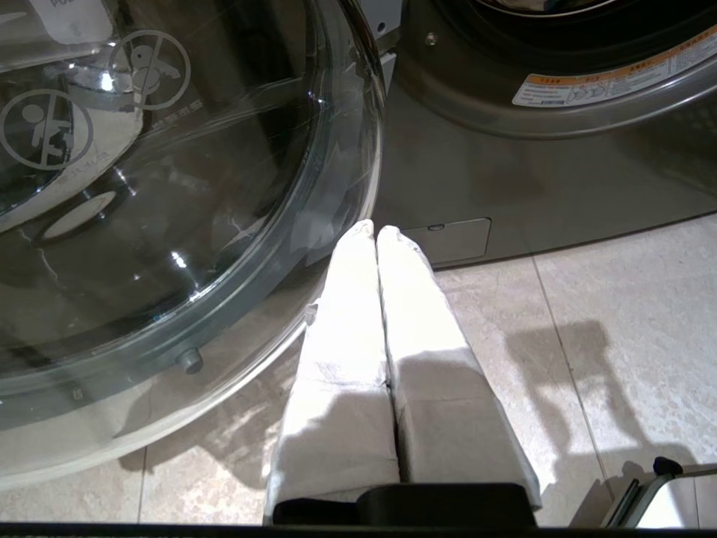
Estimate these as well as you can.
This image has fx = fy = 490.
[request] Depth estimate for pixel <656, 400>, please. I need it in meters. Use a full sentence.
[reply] The distance from the camera to pixel <656, 400> is 0.700 m.
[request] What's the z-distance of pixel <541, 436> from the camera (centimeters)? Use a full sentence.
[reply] From the lens, pixel <541, 436> is about 69.3 cm away.
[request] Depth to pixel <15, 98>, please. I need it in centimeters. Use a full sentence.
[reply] Measured from the camera, pixel <15, 98> is 27.6 cm away.
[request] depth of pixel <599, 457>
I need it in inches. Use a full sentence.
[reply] Measured from the camera, pixel <599, 457> is 26.5 in away.
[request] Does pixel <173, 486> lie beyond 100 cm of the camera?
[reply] nope
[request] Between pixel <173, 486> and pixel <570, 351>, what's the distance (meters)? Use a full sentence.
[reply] A straight line from pixel <173, 486> to pixel <570, 351> would be 0.625 m long.
